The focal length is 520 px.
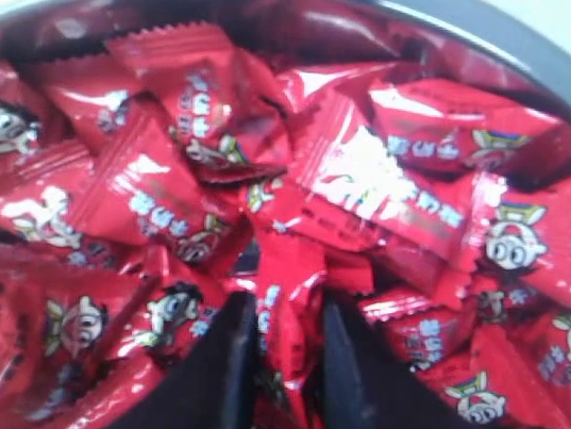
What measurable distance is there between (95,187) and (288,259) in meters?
0.045

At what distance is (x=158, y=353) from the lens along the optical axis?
11.9 cm

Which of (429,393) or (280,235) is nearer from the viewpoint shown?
(429,393)

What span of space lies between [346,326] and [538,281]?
0.144ft

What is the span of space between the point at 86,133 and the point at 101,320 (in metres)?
0.040

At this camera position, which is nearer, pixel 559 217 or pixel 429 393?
pixel 429 393

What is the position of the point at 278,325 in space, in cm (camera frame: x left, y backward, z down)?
(0.1, -10.2, 2.1)

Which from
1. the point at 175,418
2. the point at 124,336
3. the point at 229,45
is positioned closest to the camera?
the point at 175,418

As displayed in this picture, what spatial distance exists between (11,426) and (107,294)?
0.033 m

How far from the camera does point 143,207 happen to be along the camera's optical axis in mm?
115

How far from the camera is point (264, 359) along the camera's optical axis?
0.105m

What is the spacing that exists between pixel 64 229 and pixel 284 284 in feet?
0.165

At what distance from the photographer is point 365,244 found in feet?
0.355

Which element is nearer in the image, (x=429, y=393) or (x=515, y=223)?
(x=429, y=393)

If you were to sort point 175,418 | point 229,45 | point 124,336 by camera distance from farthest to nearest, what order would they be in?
point 124,336
point 229,45
point 175,418

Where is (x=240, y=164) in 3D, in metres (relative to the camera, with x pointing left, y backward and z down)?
(0.010, -0.113, -0.011)

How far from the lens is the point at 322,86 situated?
0.362 ft

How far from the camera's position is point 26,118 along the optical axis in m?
0.109

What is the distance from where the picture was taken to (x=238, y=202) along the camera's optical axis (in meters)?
0.125

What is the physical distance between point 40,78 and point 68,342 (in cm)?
5.5

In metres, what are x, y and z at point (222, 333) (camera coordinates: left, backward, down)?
(0.011, -0.095, 0.021)

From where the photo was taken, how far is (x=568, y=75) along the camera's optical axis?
0.097 metres

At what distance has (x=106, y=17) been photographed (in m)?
0.100
